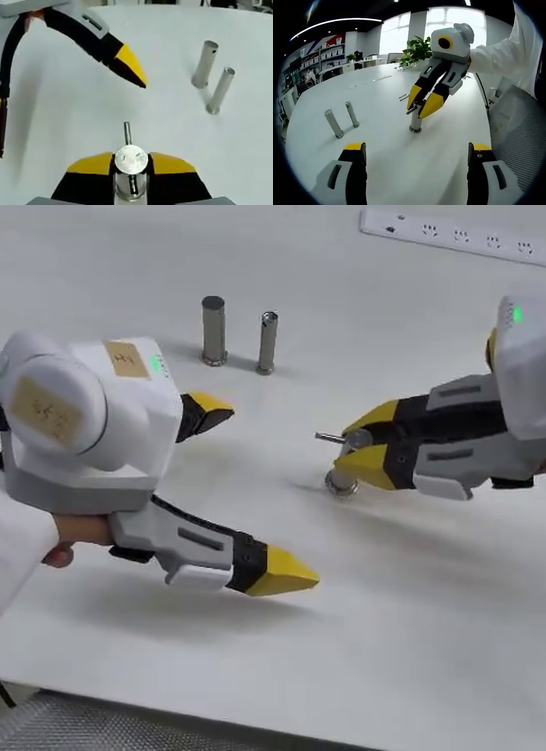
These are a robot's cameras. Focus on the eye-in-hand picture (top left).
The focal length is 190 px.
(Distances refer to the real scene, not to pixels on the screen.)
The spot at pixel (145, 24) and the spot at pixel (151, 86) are one hundred ninety-two millimetres apart.
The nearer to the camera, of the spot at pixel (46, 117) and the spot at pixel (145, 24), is the spot at pixel (46, 117).
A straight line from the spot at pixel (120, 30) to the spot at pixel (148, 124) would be two hundred twenty-eight millimetres long.
